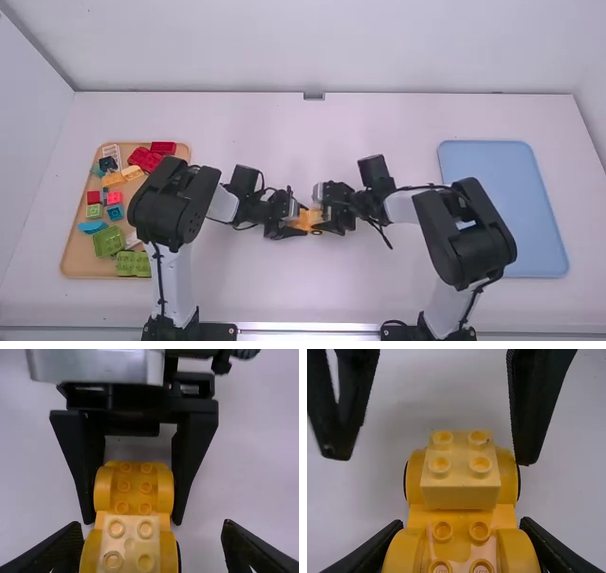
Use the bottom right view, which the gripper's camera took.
Needed: the hand-frame displacement taking the fingertips to the paler block at [460, 496]. -> left: 0 millimeters, up: 25 millimeters, back: 6 millimeters
